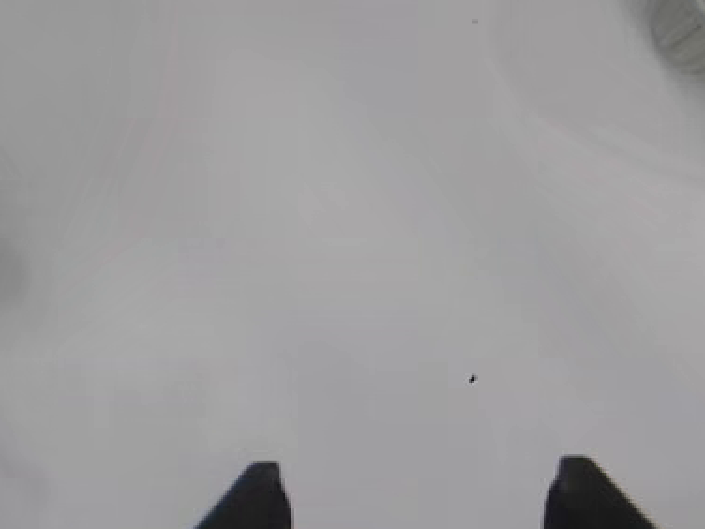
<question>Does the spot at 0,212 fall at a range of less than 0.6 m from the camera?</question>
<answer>yes</answer>
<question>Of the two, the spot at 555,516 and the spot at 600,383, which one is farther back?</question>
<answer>spot at 600,383</answer>
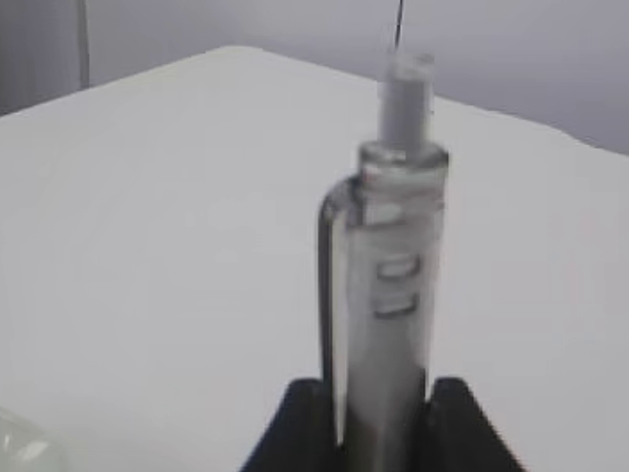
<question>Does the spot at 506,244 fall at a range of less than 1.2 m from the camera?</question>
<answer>yes</answer>
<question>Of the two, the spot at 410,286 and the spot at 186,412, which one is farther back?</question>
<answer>spot at 186,412</answer>
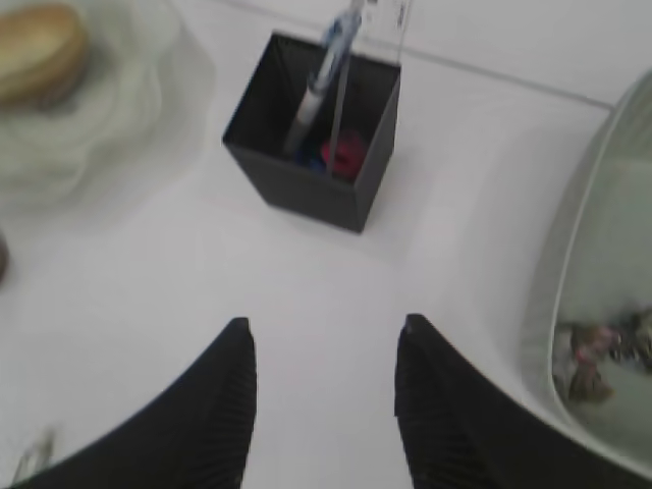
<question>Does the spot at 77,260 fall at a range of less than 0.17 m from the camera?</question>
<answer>no</answer>
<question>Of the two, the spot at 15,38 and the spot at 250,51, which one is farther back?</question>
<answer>spot at 250,51</answer>
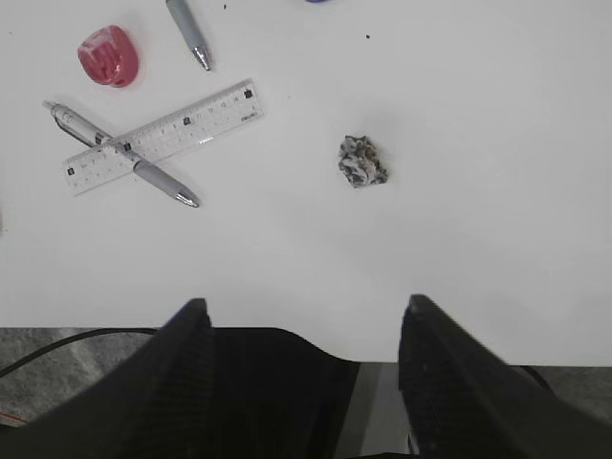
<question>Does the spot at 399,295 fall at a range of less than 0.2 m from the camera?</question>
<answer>no</answer>
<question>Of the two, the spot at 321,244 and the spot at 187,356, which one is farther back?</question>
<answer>spot at 321,244</answer>
